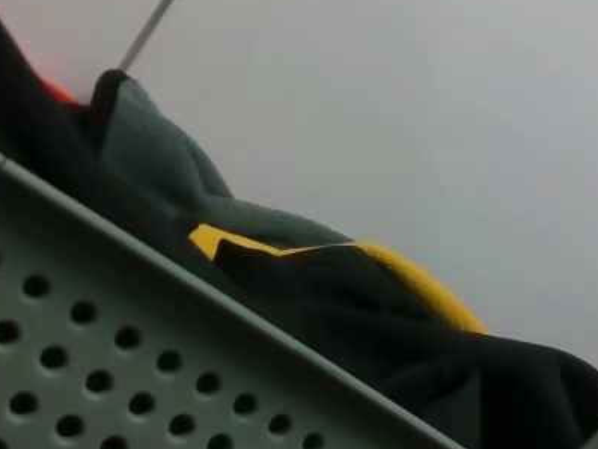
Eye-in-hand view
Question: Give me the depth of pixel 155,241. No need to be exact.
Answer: 17 cm

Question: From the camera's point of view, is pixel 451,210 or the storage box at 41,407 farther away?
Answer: pixel 451,210

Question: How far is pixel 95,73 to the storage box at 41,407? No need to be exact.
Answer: 27 cm

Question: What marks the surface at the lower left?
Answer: Rows of round holes.

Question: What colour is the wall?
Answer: The wall is light grey.

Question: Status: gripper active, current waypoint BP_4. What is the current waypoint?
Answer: The current waypoint is BP_4.

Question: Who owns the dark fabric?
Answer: Can't tell from the photo.

